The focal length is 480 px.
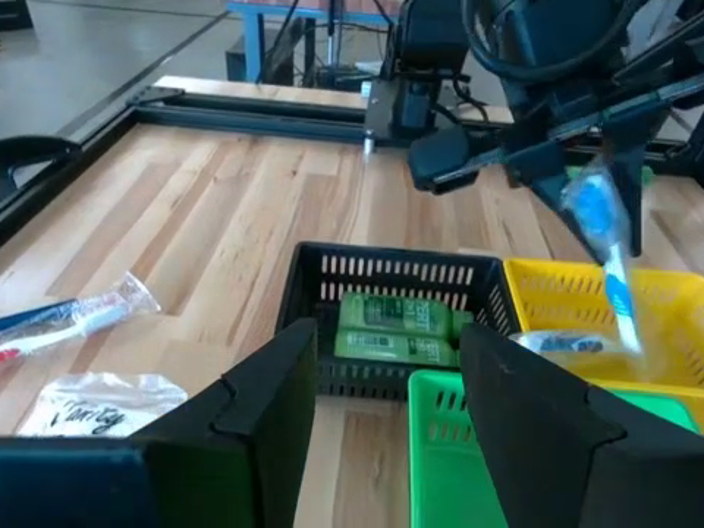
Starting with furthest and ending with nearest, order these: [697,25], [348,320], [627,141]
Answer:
[697,25]
[348,320]
[627,141]

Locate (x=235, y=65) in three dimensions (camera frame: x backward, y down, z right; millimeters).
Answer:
(-2122, -890, -523)

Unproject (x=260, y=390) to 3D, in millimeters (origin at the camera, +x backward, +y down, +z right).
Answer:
(-72, 19, -14)

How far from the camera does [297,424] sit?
82 millimetres

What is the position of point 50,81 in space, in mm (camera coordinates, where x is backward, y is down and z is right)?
(-3034, -1181, -1950)

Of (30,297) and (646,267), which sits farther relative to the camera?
(646,267)

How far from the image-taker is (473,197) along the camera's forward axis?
539mm

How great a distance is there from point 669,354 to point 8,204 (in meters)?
0.58

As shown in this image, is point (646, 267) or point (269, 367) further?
point (646, 267)

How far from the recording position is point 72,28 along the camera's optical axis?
3933 mm

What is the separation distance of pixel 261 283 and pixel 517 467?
0.34 metres

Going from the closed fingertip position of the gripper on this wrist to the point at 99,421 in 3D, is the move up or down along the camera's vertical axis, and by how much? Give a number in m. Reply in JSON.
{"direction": "down", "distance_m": 0.069}

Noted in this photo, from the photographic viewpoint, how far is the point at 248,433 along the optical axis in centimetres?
6.0

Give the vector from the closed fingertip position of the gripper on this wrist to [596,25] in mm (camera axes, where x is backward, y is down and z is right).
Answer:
(-110, -130, 104)

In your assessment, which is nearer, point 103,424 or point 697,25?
point 103,424

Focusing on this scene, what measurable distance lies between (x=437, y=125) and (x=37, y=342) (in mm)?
502

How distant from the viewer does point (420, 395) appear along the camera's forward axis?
0.26 meters

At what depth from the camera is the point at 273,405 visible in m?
0.07

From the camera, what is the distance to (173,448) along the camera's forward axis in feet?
0.13

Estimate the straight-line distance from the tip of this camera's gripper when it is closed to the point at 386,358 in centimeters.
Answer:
20.6

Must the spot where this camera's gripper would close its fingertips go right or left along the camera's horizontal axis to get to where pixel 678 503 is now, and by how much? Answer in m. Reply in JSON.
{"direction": "right", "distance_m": 0.023}

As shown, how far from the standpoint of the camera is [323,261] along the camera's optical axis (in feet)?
1.19

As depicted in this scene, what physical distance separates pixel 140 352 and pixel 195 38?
4.21 meters

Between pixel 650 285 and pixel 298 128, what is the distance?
442 mm

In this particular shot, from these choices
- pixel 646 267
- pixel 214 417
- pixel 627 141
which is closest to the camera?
pixel 214 417

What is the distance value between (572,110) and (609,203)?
5.4cm

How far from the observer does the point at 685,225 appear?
52.2 cm
